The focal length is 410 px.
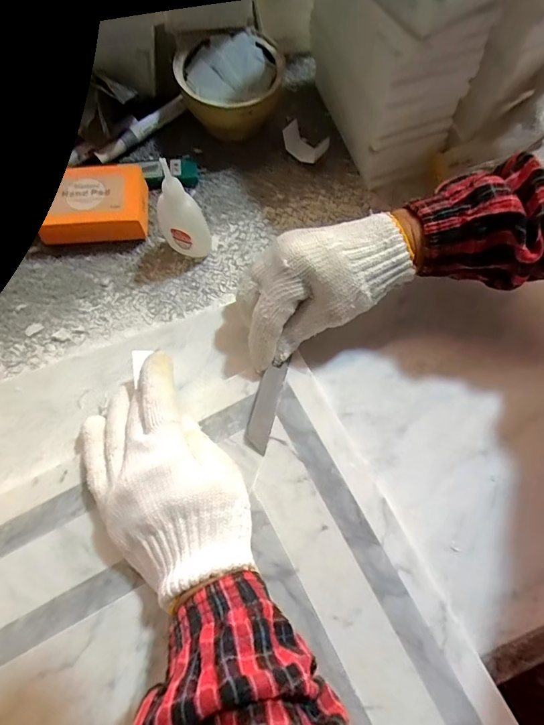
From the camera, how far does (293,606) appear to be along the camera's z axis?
27.5 cm

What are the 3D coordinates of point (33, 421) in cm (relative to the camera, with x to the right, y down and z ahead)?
(-18.5, 4.6, 32.2)

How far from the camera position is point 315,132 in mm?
451

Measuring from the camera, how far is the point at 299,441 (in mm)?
309

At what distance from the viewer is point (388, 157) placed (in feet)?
1.248

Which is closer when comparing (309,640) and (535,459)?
(309,640)

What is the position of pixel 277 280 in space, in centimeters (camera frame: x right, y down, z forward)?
(0.4, -5.5, 27.9)

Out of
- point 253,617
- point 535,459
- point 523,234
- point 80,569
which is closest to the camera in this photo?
point 253,617

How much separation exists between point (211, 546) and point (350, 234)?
217mm

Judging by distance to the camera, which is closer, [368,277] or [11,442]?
[368,277]

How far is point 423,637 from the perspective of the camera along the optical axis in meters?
0.272

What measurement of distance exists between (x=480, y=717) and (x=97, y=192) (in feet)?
1.578

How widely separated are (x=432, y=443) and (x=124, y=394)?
0.782ft

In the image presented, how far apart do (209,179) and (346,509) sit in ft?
1.079

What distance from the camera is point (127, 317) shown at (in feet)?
1.181

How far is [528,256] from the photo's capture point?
0.251 meters

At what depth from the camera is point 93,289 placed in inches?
14.59

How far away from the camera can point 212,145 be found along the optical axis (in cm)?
42.6

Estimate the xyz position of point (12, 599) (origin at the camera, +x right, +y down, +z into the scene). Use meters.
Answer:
(-0.171, 0.156, 0.274)

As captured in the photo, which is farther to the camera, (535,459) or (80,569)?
(535,459)

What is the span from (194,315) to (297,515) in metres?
0.181

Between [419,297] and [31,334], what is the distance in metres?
0.331

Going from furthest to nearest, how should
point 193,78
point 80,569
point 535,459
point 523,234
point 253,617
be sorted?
point 193,78 > point 535,459 > point 80,569 > point 523,234 > point 253,617
